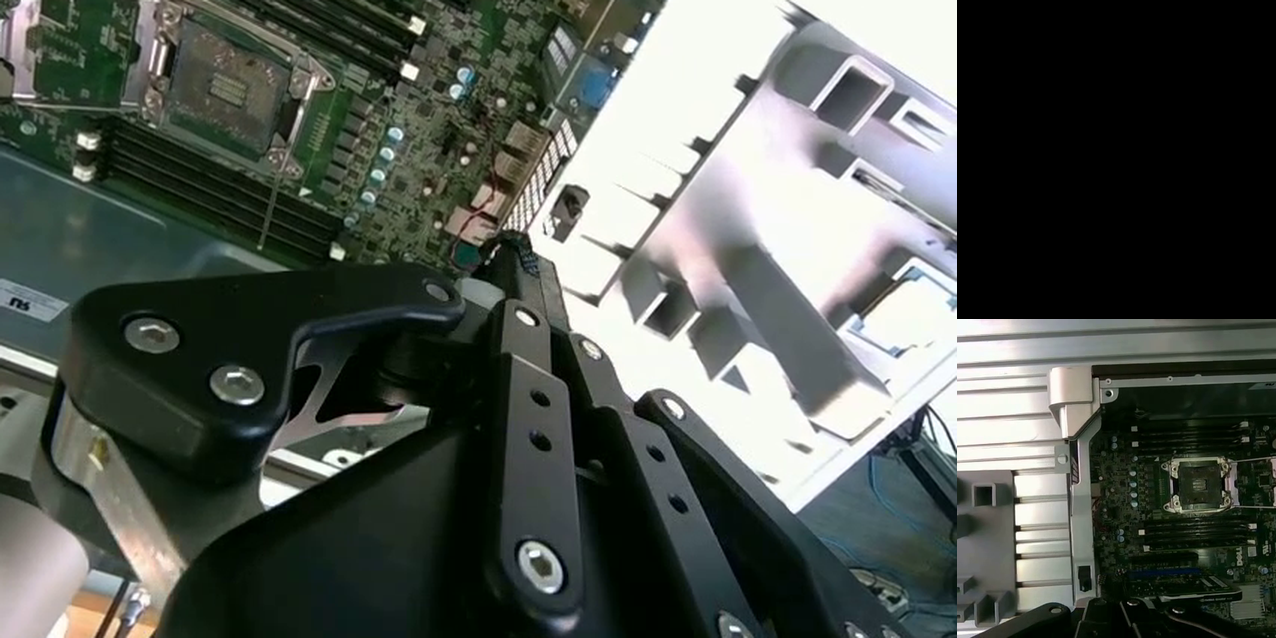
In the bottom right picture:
Question: Checking: how far is the socket @ (1199, 485) from my camera right now? Round it. Don't use digits.
Answer: fourteen inches

Question: please estimate depth for the surface at (1259, 484)
Round it. Don't use digits.
Answer: fifteen inches

Question: Estimate the camera's range to the surface at (1251, 335). Round it. Don't use digits.
Answer: sixteen inches

Question: What is the depth value of the surface at (1090, 335)? Round it. Don't use digits.
Answer: fifteen inches

Question: What's the camera depth reading for the surface at (1061, 394)? Round it. Don't use digits.
Answer: eight inches

Question: For this image, determine the depth of the surface at (1028, 370). Round it. Don't use digits.
Answer: fifteen inches

Question: Guess how far the surface at (1185, 456) is from the lens. Round it. Don't use digits.
Answer: fourteen inches

Question: What's the range from the camera to the surface at (1255, 481)? Round it. Don't use digits.
Answer: fifteen inches

